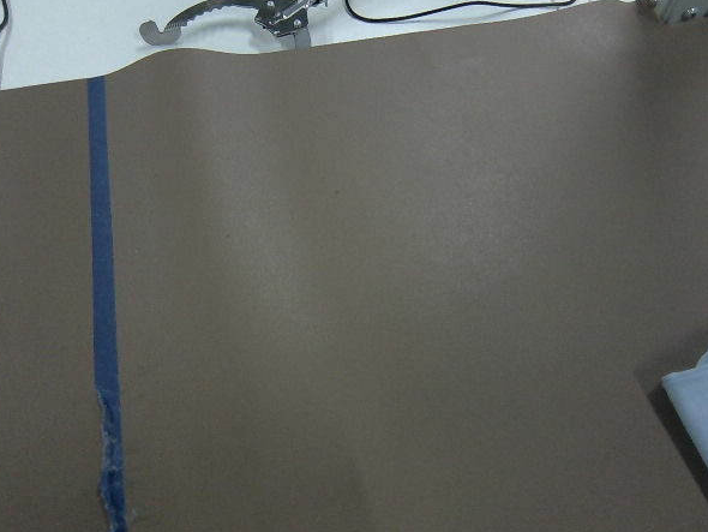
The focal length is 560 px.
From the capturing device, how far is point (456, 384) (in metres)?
0.25

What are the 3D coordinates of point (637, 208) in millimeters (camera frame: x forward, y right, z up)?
(301, 155, 31)

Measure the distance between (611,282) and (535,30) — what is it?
7.56 inches

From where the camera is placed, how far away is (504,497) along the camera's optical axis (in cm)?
22.5

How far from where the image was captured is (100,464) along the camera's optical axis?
0.747ft

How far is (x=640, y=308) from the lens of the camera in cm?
27.1

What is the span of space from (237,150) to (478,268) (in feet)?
0.48

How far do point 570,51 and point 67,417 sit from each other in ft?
1.17

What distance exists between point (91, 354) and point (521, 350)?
0.638 feet

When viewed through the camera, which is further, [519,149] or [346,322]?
[519,149]

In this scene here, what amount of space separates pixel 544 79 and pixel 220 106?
0.20 m

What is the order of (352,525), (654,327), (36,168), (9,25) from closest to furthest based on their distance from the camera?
(352,525) < (654,327) < (36,168) < (9,25)

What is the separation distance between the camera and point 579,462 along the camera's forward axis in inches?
9.15

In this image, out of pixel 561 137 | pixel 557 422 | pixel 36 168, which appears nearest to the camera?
pixel 557 422

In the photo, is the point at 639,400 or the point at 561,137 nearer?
the point at 639,400

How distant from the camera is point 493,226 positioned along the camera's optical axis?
29.2 cm

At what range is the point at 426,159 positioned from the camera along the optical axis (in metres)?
0.31

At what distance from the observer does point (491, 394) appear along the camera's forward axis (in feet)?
0.81

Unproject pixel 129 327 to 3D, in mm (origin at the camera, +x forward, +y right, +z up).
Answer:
(258, -103, -28)

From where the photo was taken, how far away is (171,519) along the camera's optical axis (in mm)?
218

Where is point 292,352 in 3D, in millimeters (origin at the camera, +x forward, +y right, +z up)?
(254, -28, -39)

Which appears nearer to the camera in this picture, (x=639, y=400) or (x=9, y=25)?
(x=639, y=400)

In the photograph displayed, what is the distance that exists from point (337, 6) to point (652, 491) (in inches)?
19.29
